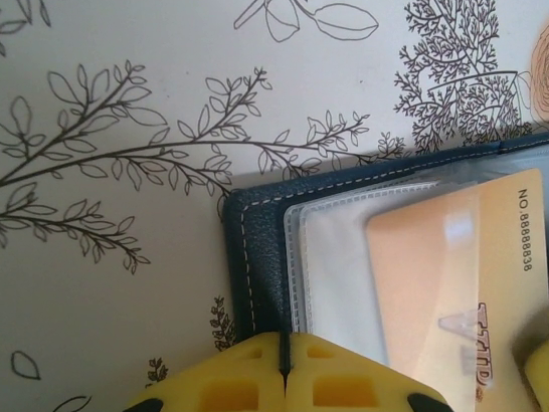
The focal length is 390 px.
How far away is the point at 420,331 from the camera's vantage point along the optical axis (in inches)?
4.28

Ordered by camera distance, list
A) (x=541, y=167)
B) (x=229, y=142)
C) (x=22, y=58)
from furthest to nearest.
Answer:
(x=541, y=167) > (x=229, y=142) > (x=22, y=58)

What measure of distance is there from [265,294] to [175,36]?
57 millimetres

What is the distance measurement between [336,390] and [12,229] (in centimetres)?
6.3

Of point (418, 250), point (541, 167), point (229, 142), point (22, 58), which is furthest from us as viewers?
point (541, 167)

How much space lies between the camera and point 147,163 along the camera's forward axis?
0.075m

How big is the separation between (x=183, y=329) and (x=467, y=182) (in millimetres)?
88

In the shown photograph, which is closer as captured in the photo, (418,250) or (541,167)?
(418,250)

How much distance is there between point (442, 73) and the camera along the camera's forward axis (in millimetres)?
117

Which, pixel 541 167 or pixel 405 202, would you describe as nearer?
pixel 405 202

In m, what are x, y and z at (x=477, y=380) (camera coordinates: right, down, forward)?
(0.063, 0.054, 0.119)

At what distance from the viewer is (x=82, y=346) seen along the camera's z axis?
74mm

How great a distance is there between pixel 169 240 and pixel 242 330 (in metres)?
0.028

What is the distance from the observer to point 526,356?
0.406ft

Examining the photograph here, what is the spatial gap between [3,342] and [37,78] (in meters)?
0.045

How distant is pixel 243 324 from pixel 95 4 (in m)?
0.070

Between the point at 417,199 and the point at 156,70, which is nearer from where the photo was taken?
the point at 156,70

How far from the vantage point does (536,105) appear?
0.492ft

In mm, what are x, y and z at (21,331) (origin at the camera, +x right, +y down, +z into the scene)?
(-44, 22, 68)

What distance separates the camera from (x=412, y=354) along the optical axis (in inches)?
4.29

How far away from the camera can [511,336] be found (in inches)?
4.76

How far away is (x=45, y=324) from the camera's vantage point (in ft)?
0.228

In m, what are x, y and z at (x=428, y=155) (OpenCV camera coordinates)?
(0.044, -0.014, 0.111)
